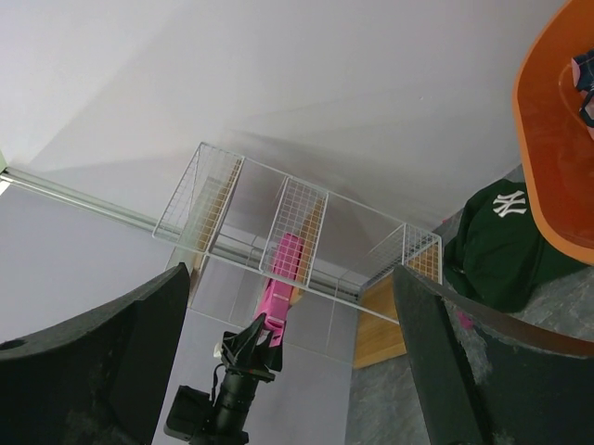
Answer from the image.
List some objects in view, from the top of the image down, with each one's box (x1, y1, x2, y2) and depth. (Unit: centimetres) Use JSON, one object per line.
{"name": "orange plastic bin", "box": [513, 0, 594, 264], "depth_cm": 33.4}
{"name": "white wire rack", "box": [153, 144, 442, 322], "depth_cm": 83.1}
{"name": "wooden board", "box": [188, 159, 242, 307], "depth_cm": 60.6}
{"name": "wooden board", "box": [291, 198, 324, 306], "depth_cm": 64.7}
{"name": "wooden board", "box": [354, 245, 439, 369], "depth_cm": 76.2}

